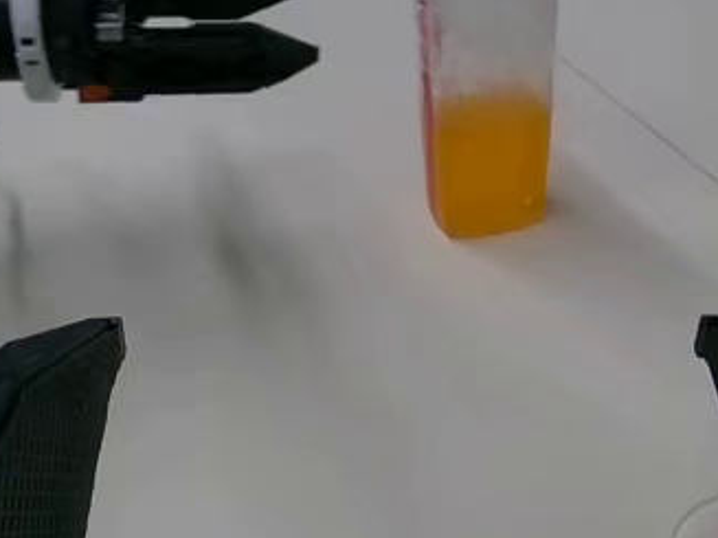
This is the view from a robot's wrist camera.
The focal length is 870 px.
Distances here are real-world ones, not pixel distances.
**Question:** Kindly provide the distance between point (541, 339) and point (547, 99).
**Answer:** 107 millimeters

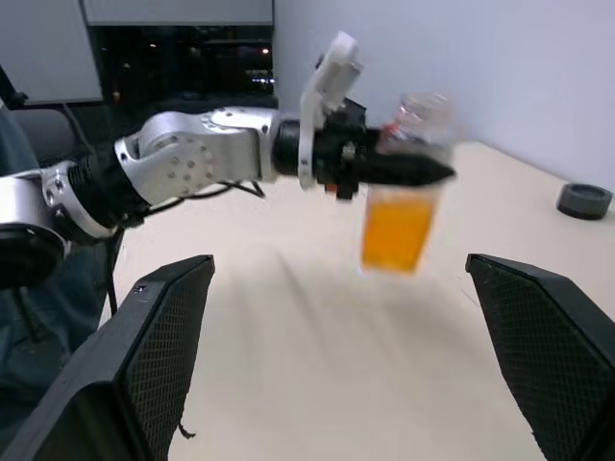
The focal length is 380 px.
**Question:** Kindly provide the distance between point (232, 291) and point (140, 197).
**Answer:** 157 millimeters

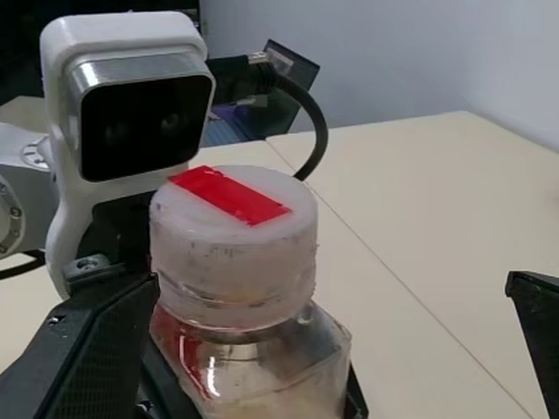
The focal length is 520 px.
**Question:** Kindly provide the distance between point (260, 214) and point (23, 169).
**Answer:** 140 millimeters

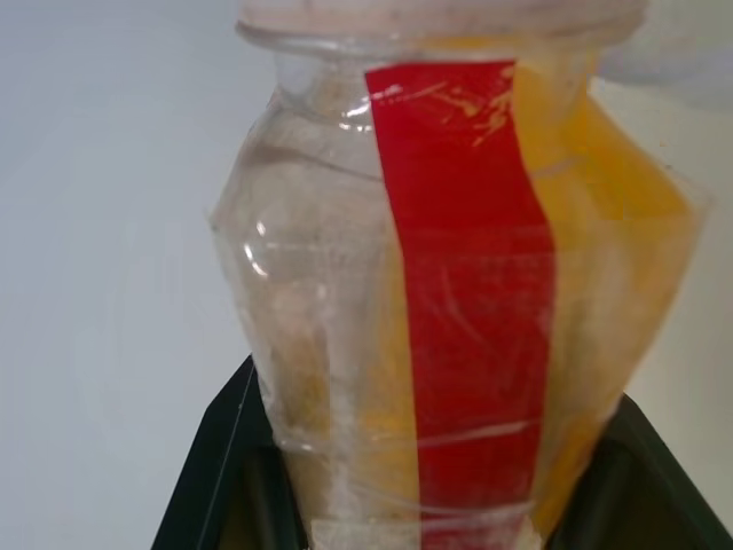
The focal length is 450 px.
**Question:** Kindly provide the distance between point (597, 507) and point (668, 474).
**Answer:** 11 millimeters

